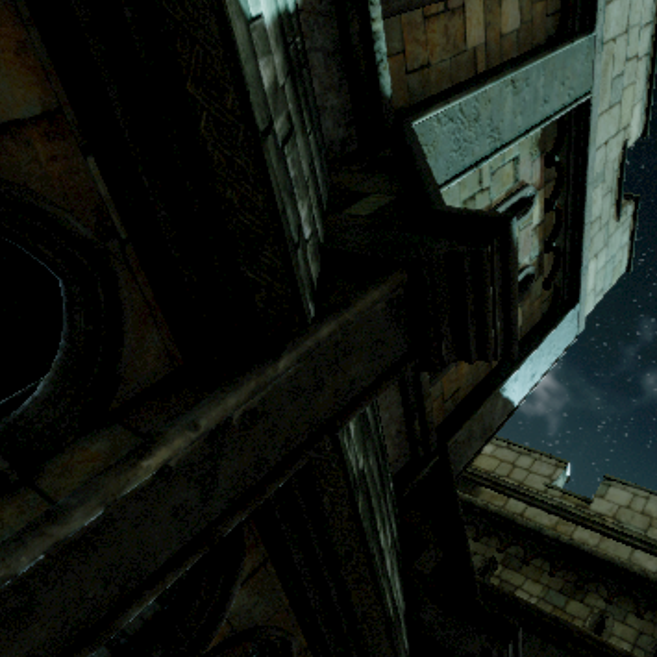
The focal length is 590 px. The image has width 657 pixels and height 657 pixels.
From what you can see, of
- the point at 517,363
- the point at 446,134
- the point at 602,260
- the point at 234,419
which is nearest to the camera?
the point at 234,419

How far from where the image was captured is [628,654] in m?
5.46

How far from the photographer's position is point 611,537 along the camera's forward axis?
10070 mm

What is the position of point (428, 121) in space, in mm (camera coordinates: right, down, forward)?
(784, -1532, 4712)

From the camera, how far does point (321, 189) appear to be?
132 inches

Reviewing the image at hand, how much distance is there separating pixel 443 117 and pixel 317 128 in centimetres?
155

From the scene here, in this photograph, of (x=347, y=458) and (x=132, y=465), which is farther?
(x=347, y=458)

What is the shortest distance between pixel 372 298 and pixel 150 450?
1.07 m

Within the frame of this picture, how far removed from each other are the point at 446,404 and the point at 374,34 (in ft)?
12.0

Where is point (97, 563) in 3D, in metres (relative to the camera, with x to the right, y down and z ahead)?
(-0.69, 0.72, 1.79)

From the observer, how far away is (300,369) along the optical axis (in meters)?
2.27

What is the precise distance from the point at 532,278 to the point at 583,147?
62.8 inches

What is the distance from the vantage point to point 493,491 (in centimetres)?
1175

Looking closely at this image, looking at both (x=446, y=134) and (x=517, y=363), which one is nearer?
(x=446, y=134)

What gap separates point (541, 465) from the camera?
476 inches

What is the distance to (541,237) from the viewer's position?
285 inches

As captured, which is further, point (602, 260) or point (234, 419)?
point (602, 260)

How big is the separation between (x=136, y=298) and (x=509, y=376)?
5505mm

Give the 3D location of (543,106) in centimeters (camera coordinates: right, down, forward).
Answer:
(214, -214, 601)

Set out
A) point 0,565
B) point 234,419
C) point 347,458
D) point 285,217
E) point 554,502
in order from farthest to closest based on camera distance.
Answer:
point 554,502
point 347,458
point 285,217
point 234,419
point 0,565

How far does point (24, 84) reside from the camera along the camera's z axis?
1.81m

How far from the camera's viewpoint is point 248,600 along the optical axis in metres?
2.85

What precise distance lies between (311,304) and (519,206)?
5.04 metres
